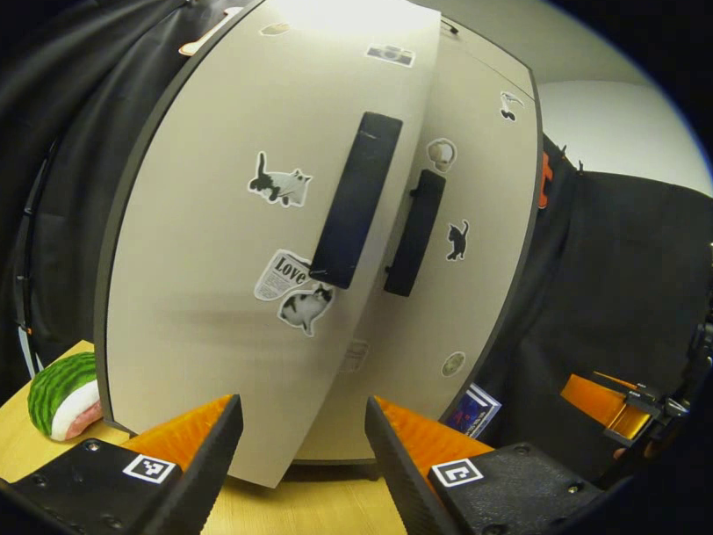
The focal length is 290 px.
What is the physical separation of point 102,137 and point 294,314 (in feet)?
2.166

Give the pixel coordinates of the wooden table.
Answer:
(311, 534)

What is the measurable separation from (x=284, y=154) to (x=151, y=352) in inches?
9.86

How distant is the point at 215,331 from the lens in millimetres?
221

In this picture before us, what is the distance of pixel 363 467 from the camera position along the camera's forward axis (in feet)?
1.427

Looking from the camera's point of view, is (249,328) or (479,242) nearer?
(249,328)

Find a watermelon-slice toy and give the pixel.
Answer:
(61,395)

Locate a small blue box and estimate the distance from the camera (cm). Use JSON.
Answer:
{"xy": [473, 408], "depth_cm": 42.4}

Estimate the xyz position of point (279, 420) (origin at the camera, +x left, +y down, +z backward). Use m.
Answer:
(0.074, 0.181, -0.245)

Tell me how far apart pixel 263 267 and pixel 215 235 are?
52mm

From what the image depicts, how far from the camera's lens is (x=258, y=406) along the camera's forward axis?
0.779 feet

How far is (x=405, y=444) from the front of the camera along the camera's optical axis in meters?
0.090

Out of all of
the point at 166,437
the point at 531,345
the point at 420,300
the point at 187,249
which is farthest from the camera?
the point at 531,345

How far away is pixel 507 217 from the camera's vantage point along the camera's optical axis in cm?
33.6

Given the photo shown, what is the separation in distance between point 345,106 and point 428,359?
1.078 feet

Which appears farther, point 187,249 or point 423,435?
point 187,249

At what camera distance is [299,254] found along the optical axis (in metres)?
0.225

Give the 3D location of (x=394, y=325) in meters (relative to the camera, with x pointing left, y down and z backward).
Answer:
(-0.043, 0.071, -0.298)

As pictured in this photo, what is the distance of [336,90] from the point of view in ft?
0.690

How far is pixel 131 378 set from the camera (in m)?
0.210
